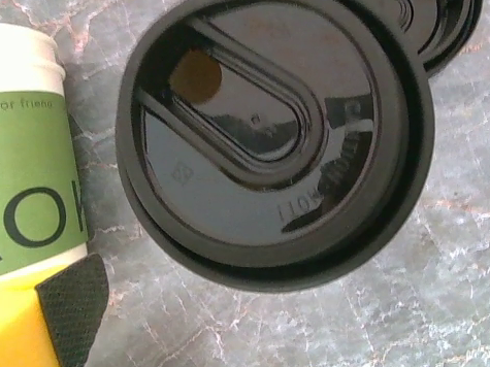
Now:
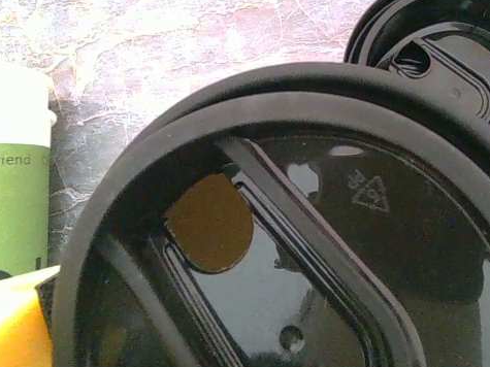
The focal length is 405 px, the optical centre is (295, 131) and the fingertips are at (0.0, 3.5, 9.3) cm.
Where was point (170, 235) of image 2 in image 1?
[175, 92]
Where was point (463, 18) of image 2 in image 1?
out of view
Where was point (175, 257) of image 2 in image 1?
[181, 102]
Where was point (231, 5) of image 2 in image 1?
out of view
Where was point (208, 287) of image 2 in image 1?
[204, 110]
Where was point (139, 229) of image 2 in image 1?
[156, 88]
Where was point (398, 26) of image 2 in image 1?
out of view
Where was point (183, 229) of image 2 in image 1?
[181, 86]
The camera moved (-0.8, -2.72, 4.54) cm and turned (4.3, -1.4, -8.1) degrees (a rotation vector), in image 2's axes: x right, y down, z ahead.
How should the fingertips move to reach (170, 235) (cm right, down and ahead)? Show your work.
Match in image 1: (175, 92)
Lens distortion: small
Without the rotation = (175, 92) rotated by (-4.3, 1.4, 8.1) degrees = (191, 107)
Shift in y = 107 - 235 = -128 px
Pixels from centre = 107 - 131 = -24 px
Depth = (focal length * move down - pixels from centre * move ahead) / shift = (405 * (-2.72) - (-24) * 4.54) / (-128) = (-1101.6 - (-108.96)) / (-128) = -992.64 / (-128) = 7.8 cm
Right of the camera = (x - centre x) * depth / focal length = (170 - 295) * 7.8 / 405 = -2.4 cm
Down from the camera = (y - centre y) * depth / focal length = (235 - 131) * 7.8 / 405 = 2.0 cm
From the fingertips = (right, down, depth) - fingertips = (-2.4, 2.0, 7.8) - (0.0, 3.5, 9.3) = (-2.4, -1.5, -1.5) cm
Between the fingers? no
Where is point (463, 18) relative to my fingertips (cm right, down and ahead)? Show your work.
Match in image 1: out of view, so can't triangulate
Estimated depth: about 15.9 cm
Right of the camera = (x - centre x) * depth / focal length = (463 - 295) * 15.9 / 405 = 6.6 cm
Down from the camera = (y - centre y) * depth / focal length = (18 - 131) * 15.9 / 405 = -4.4 cm
From the fingertips = (right, down, depth) - fingertips = (6.6, -4.4, 15.9) - (0.0, 3.5, 9.3) = (6.6, -7.9, 6.6) cm
Between the fingers? no
